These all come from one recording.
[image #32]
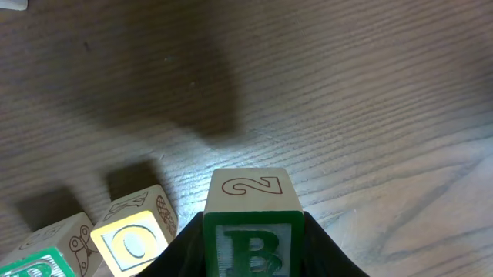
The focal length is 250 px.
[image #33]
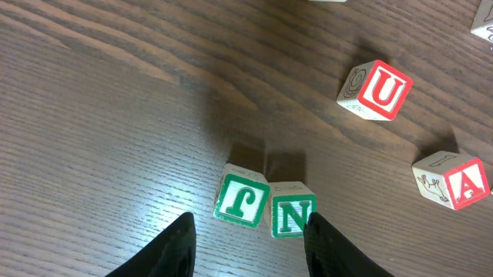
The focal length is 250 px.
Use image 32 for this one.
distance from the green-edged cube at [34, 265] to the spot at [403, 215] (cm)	22.1
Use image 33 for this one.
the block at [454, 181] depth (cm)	17.2
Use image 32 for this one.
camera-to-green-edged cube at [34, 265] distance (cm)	11.1
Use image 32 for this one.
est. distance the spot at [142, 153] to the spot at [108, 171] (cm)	2.1
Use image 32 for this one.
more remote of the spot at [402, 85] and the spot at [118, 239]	spot at [402, 85]
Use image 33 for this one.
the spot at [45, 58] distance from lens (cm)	16.5
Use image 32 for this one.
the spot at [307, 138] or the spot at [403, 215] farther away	spot at [403, 215]
